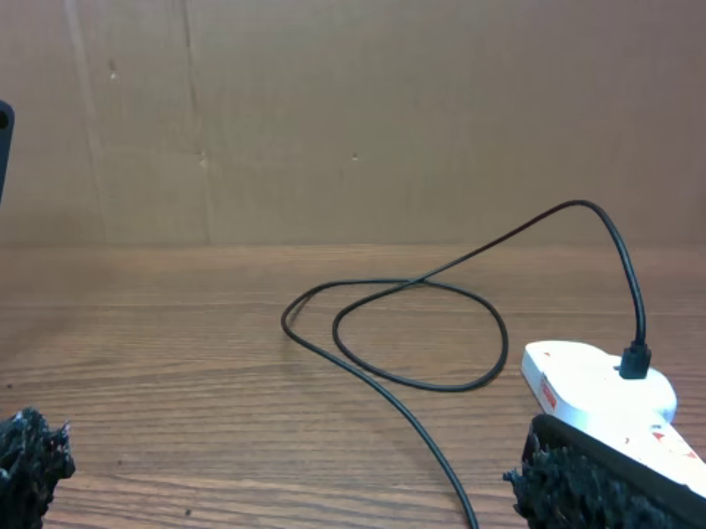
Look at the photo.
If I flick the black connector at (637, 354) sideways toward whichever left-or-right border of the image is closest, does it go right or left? right
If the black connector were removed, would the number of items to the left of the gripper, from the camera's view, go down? no
